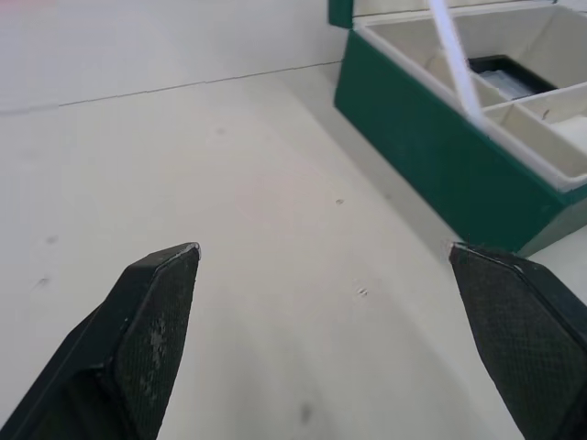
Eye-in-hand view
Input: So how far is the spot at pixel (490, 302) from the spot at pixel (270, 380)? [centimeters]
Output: Approx. 9.3 centimeters
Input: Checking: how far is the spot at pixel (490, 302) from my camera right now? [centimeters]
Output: Approx. 8.1 centimeters
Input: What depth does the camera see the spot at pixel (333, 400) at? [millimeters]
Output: Approx. 143 millimeters
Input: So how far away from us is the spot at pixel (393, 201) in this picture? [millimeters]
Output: Approx. 223 millimeters
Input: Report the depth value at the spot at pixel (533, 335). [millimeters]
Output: Approx. 67 millimeters
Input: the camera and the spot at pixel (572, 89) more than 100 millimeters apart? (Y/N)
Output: Y
